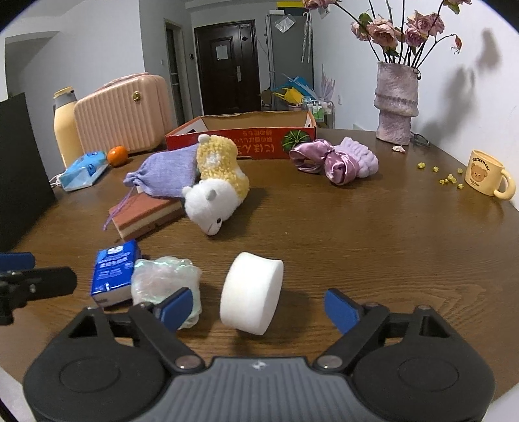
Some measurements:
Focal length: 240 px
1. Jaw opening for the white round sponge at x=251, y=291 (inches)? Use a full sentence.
For the white round sponge at x=251, y=291, the width is 1.6 inches.
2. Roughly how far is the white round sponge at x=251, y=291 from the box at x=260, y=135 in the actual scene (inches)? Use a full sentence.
A string stretched from the white round sponge at x=251, y=291 to the box at x=260, y=135 would measure 15.1 inches.
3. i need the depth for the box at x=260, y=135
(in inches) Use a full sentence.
Measured from the camera, the box at x=260, y=135 is 18.1 inches away.
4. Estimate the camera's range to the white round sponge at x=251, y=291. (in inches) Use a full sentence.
Looking through the camera, the white round sponge at x=251, y=291 is about 6.2 inches away.
